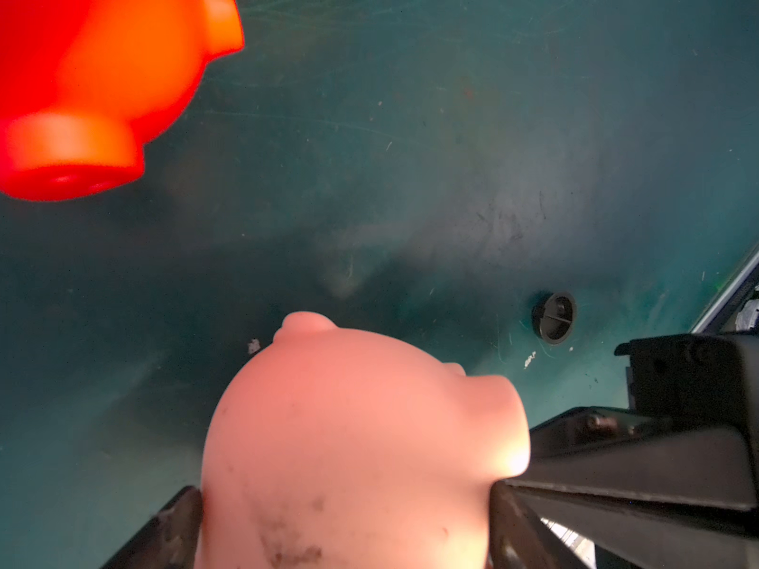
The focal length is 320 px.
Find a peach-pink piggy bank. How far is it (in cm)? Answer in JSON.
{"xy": [360, 445], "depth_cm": 8.0}
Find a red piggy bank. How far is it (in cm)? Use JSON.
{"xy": [34, 91], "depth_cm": 5.7}
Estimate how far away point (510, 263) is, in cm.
19.7
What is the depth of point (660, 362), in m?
0.143
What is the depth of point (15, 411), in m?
0.121
